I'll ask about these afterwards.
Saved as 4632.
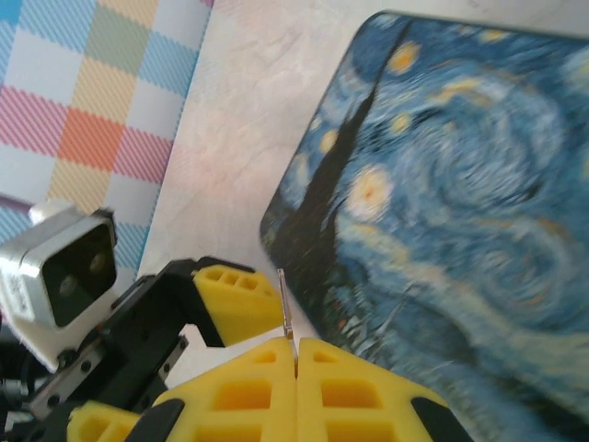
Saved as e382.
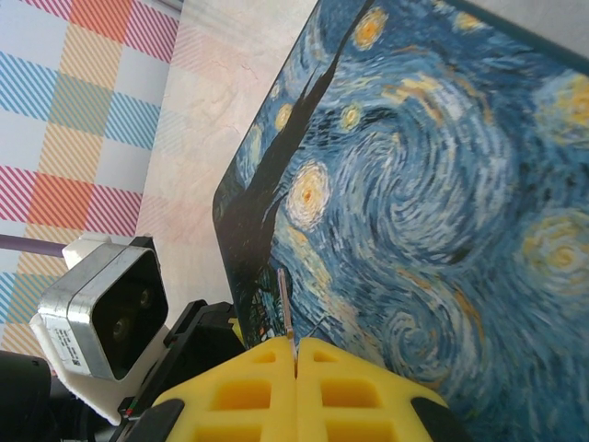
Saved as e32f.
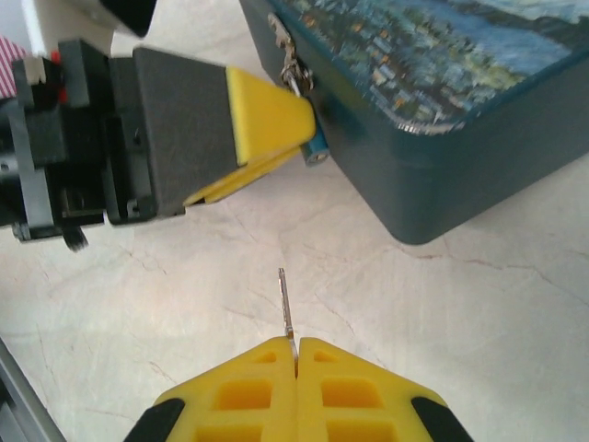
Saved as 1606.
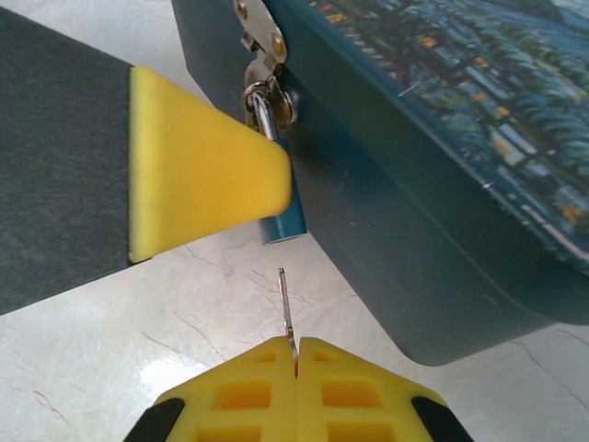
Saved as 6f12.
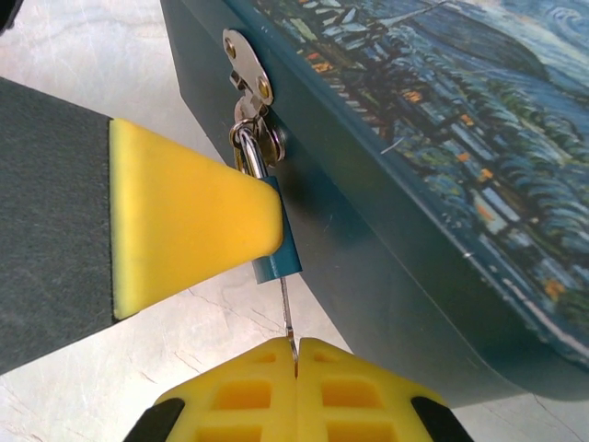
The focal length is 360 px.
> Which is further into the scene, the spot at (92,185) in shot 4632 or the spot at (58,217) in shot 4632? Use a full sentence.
Comparing the spot at (92,185) in shot 4632 with the spot at (58,217) in shot 4632, the object at greater depth is the spot at (92,185) in shot 4632.
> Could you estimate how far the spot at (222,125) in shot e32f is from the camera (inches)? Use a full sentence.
Judging by eye, the spot at (222,125) in shot e32f is 5.0 inches from the camera.
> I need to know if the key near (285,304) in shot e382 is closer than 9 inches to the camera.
yep
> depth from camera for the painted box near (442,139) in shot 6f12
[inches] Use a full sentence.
The distance from the camera to the painted box near (442,139) in shot 6f12 is 2.4 inches.
